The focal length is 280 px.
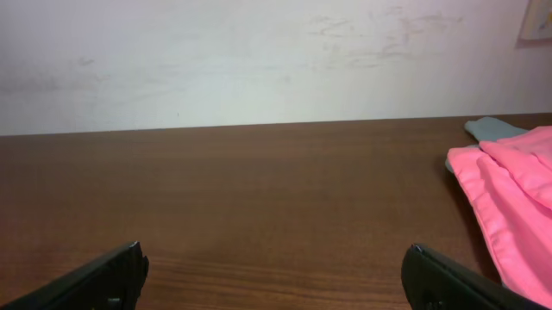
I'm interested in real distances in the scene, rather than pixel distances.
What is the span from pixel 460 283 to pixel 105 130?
799mm

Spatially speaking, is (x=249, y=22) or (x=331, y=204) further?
(x=249, y=22)

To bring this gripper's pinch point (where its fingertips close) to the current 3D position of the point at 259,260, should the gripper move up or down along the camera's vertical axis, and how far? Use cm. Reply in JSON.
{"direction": "down", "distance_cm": 8.2}

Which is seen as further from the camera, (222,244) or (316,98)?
(316,98)

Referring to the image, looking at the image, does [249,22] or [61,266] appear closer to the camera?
[61,266]

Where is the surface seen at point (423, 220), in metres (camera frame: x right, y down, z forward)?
(0.178, 0.079, 0.332)

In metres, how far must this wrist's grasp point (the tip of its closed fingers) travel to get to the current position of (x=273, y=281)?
0.210

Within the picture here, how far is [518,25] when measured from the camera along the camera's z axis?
1.567 feet

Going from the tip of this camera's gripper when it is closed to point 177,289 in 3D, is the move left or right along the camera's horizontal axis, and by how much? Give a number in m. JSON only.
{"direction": "left", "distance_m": 0.099}

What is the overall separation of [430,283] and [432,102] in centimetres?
57.8

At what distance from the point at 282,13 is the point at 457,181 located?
1.342 ft

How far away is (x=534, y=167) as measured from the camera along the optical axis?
314 millimetres

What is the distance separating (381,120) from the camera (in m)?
0.585

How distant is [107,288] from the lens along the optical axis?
7.4cm

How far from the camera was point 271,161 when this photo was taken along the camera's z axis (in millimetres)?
489

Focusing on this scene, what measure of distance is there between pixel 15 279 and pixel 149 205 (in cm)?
16.3

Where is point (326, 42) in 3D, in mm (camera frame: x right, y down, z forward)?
(102, -215, 536)

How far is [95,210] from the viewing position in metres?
0.421

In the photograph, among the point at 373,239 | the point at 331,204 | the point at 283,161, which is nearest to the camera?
the point at 373,239

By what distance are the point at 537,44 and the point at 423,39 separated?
0.623 feet

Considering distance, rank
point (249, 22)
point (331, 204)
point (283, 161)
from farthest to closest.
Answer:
point (249, 22) > point (283, 161) > point (331, 204)

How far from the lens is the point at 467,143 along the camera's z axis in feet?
1.555

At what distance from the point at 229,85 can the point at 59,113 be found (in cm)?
45.7

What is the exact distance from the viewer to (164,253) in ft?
1.087

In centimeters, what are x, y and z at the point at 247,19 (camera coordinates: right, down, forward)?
(-4.9, -26.0, 53.6)

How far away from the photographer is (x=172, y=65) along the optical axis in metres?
0.601

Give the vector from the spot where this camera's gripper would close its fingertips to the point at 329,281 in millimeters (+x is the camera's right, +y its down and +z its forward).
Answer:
(55, 91, 181)
